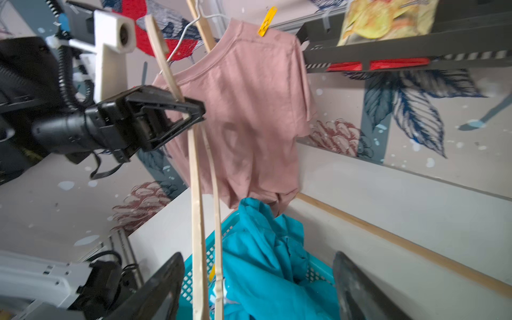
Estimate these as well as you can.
Figure out if the end effector must move up or down in its own image frame to point at the teal basket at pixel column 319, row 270. Down
From the tips of the fingers, how far forward along the approach axis is the teal basket? Roughly 14.6 cm
Give the lateral move that would center the gripper on the teal basket. Right: 11.2 cm
